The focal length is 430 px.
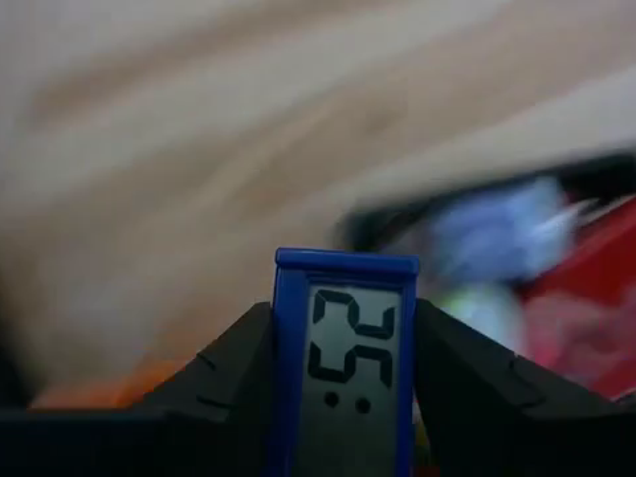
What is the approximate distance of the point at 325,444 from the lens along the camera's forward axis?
0.290 ft

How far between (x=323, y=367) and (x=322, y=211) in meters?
0.11

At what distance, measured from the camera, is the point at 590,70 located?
0.20 meters

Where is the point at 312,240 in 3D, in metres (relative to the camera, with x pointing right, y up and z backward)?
(-0.003, -0.001, -0.193)

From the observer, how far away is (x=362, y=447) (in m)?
0.09

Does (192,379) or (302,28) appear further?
(302,28)

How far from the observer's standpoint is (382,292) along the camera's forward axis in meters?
0.09

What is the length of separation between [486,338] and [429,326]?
0.01 metres

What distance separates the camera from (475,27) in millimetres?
196

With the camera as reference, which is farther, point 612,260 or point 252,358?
point 612,260

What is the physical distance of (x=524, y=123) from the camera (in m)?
0.20

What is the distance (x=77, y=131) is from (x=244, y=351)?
0.15 metres

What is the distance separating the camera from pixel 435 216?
13.6 cm

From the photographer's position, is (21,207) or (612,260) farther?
(21,207)

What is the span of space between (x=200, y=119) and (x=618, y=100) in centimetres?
19.5

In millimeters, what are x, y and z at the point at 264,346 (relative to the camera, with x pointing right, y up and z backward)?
(-10, -20, -80)

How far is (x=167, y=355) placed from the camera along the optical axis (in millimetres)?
188

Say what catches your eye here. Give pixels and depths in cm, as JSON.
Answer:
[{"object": "blue digital clock", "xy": [343, 361], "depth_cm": 9.1}]
